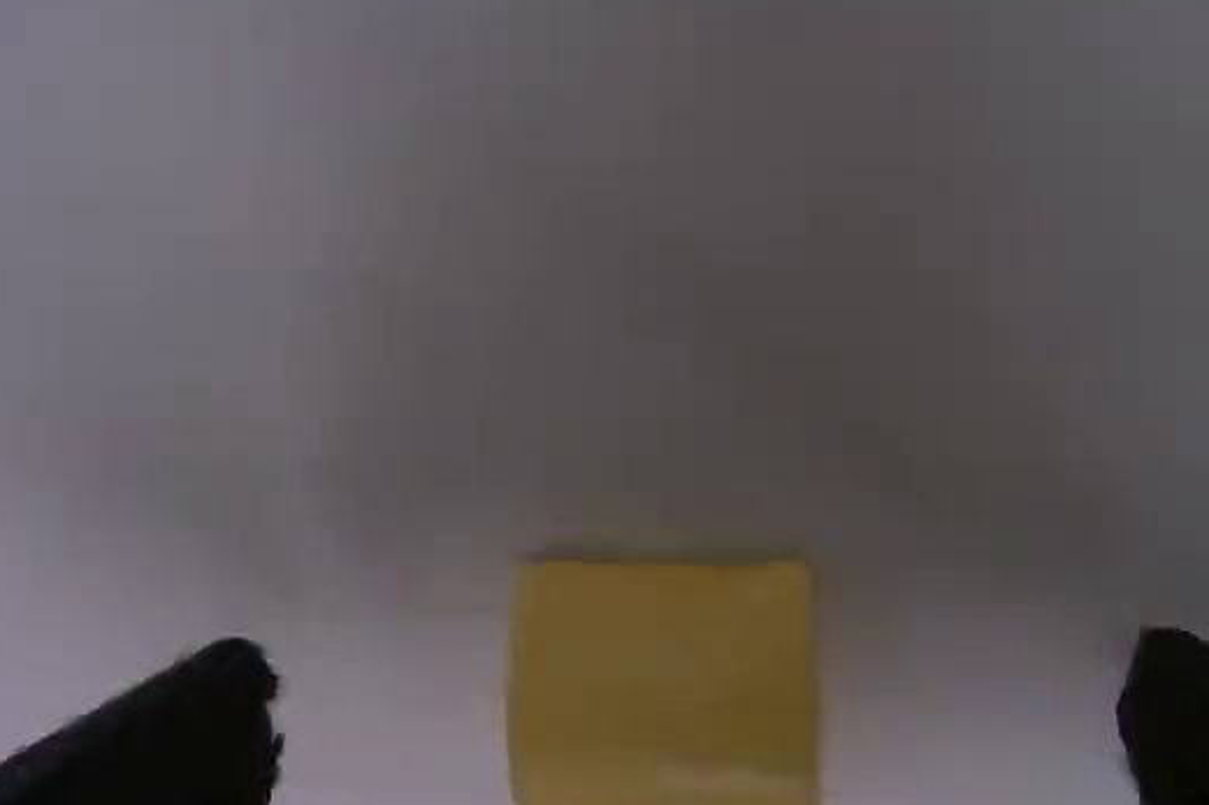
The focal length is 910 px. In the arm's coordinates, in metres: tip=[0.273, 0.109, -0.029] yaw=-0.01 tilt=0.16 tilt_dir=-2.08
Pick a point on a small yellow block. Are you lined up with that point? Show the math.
Small yellow block: at (664, 680)
Spot straight below the gripper: (703, 687)
Error right in the picture ≈ -0.004 m
Error up in the picture ≈ 0.002 m
Picture right, in the arm's axes = (cos(yaw), sin(yaw)) = (cos(-0.01), sin(-0.01)) = (1.000, -0.010)
Picture up, in the arm's axes = (-sin(yaw), cos(yaw)) = (0.010, 1.000)
Move = error right × picture right + error up × picture up = -0.004 × (1.000, -0.010) + 0.002 × (0.010, 1.000) = (-0.004, 0.002) m
Goal = tip + move = (0.273, 0.109) + (-0.004, 0.002) = (0.269, 0.111) m
Distance to move = √((-0.004)² + 0.002²) = 0.004 m
Lined up (within 0.02 m)? 0.004 < 0.02, so yes
